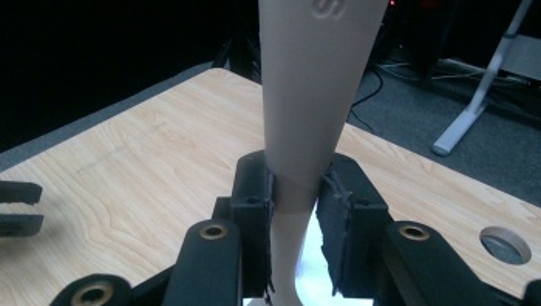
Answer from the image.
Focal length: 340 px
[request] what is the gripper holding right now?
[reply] a pale, smooth, tapered object
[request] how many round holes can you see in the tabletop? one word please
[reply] one
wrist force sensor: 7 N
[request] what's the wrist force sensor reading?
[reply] 7 N
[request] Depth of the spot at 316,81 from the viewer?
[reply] 6.6 centimetres
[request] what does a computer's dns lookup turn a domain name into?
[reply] an ip address
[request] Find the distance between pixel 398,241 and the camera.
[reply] 6.7 centimetres
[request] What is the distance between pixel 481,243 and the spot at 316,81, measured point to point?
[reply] 40.2 centimetres
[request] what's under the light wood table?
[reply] grey carpeted floor
